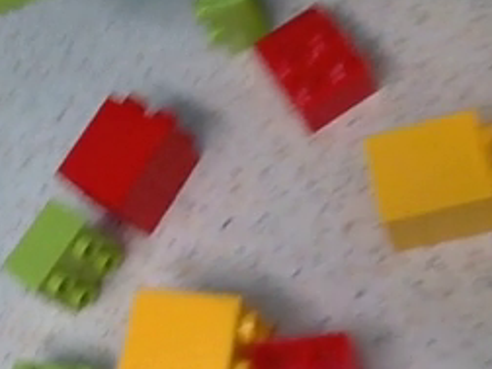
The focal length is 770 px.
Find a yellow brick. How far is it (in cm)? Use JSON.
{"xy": [442, 182], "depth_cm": 24.1}
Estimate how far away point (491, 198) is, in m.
0.235
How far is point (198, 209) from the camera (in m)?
0.300
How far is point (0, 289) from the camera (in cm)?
31.3
